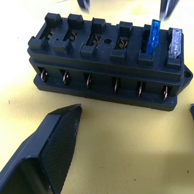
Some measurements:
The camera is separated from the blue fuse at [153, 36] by 9 centimetres.
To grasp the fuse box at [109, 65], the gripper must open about 5 centimetres.
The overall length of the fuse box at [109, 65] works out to 10 centimetres.
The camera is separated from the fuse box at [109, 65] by 8 centimetres.
